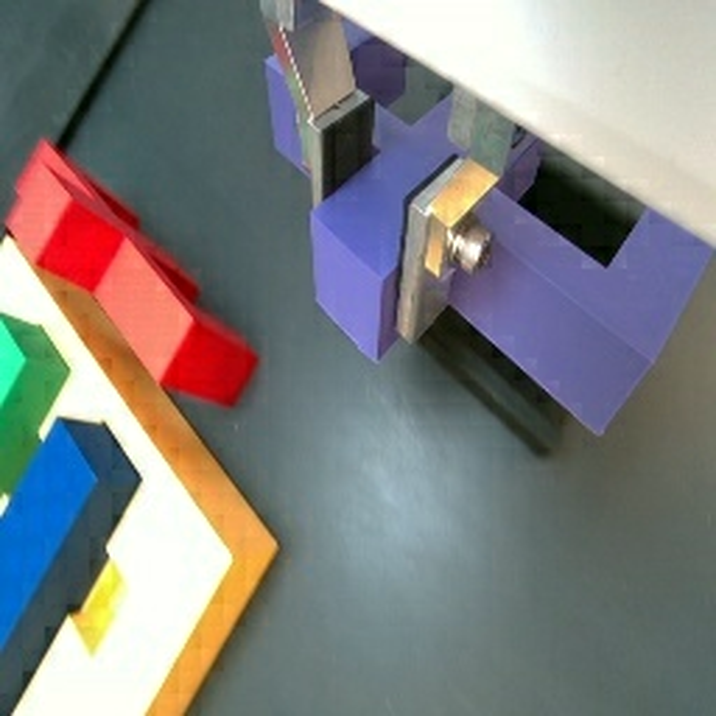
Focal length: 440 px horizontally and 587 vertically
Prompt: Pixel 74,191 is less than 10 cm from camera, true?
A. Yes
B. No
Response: B.

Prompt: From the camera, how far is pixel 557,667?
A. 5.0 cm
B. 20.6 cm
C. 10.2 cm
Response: B.

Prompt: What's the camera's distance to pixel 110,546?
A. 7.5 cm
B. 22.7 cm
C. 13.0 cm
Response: B.

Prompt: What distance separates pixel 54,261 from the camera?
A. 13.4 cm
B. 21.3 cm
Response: B.

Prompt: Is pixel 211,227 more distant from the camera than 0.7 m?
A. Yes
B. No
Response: B.

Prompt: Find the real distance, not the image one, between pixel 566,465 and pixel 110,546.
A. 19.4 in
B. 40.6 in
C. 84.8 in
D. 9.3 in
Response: D.

